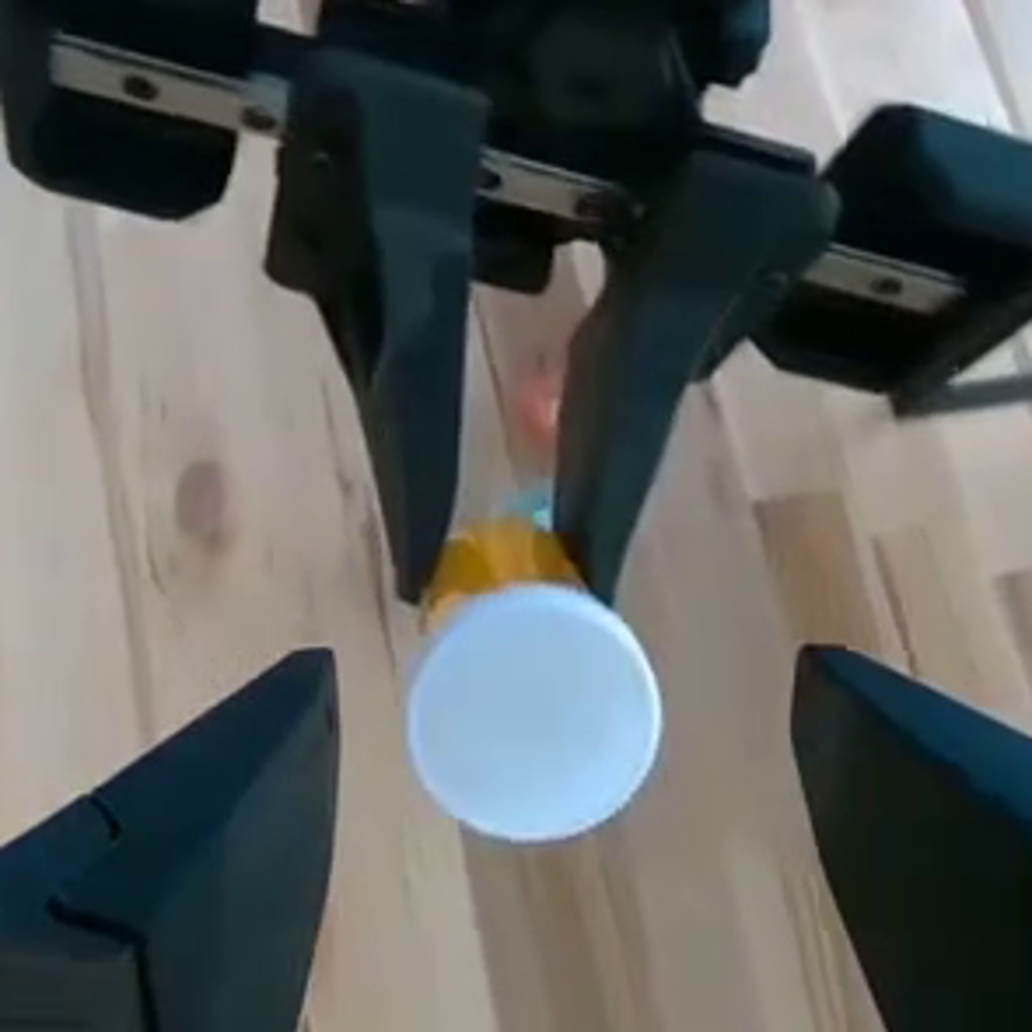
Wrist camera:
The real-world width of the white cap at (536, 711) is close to 26 millimeters.
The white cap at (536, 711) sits 117 millimeters from the camera.
